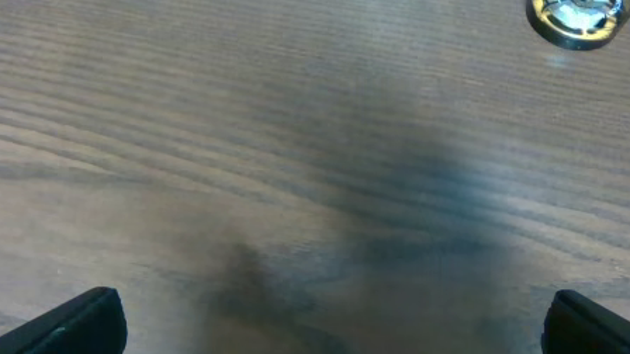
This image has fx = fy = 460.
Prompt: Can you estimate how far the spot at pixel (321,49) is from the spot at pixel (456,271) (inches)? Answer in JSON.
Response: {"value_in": 4.8}

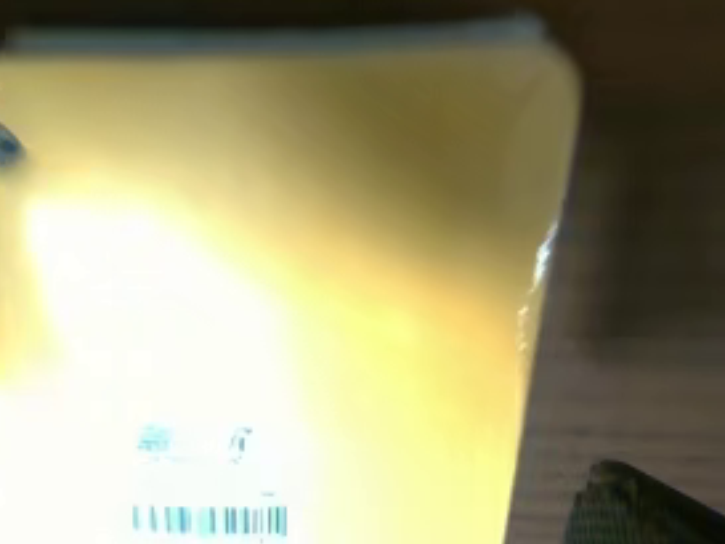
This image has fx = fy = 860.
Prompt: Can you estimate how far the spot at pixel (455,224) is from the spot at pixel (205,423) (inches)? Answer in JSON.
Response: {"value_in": 1.5}

